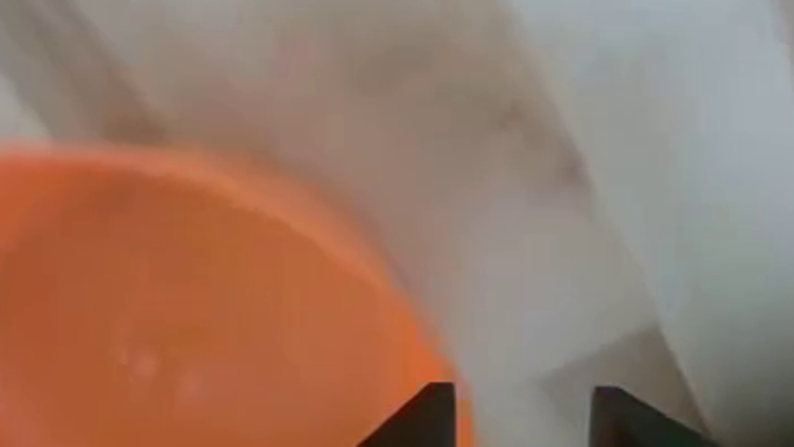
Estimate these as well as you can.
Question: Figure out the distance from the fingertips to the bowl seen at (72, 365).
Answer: Around 0.110 m, I'd say.

